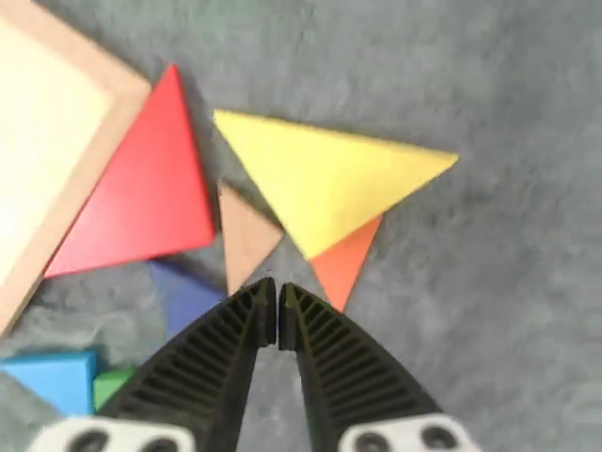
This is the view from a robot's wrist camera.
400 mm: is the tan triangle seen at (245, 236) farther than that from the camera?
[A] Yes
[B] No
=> [B] No
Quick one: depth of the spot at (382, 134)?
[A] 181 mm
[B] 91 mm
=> [A] 181 mm
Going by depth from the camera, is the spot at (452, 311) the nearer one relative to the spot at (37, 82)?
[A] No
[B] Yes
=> [A] No
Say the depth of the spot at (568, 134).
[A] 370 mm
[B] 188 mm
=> [B] 188 mm
